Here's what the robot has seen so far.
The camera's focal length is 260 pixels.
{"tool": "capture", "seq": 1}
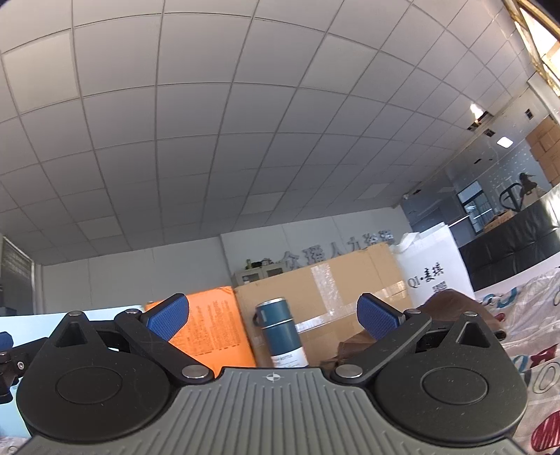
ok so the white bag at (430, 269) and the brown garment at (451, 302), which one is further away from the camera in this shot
the white bag

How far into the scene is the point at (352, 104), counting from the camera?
243 centimetres

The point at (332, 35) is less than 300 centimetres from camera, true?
yes

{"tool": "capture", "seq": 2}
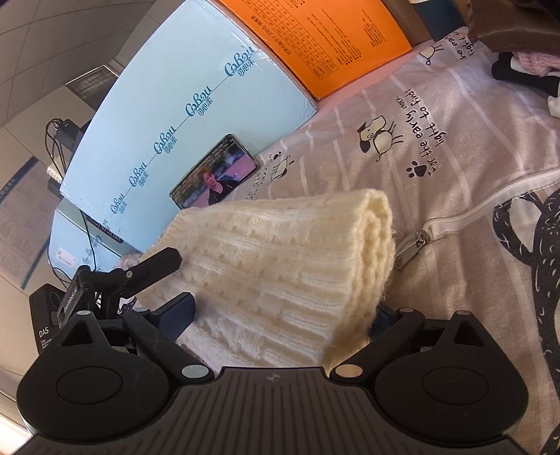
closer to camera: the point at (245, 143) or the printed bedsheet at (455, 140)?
the printed bedsheet at (455, 140)

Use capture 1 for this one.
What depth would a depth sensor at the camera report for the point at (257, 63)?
171 centimetres

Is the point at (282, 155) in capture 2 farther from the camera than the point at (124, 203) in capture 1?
no

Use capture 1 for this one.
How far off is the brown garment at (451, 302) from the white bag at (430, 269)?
41 centimetres

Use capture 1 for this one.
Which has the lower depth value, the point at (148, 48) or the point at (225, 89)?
the point at (148, 48)

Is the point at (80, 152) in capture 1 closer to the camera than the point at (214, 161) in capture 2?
no

